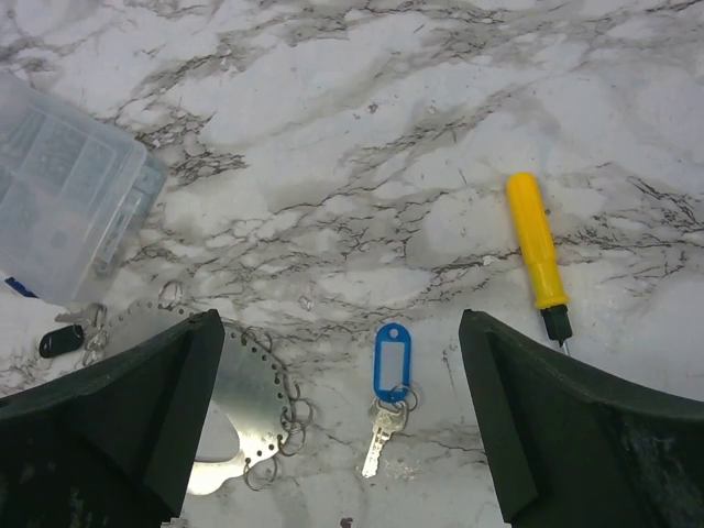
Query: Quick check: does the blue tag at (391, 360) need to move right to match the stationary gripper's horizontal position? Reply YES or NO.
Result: NO.
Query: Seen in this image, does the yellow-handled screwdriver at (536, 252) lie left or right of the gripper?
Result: Right.
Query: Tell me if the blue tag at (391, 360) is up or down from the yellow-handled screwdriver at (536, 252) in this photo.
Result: Down.
